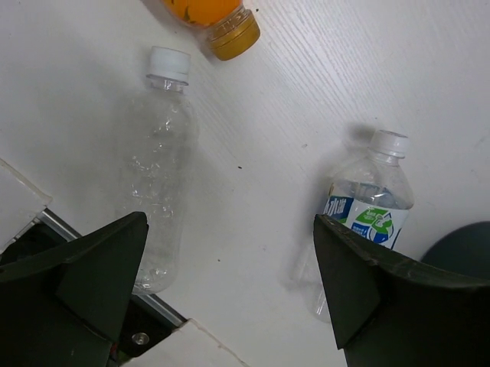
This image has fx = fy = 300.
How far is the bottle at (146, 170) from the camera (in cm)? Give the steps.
Real span ≈ 6.7 cm
Opposite edges: (120, 169), (190, 172)
Apparent span = √((190 − 120)² + (172 − 169)²) = 70 px
Distance from the camera = focal length × real span ÷ apparent span = 300 × 6.7 ÷ 70 = 28.7 cm
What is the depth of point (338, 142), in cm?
29.7
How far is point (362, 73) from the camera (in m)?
0.272
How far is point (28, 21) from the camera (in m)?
0.236
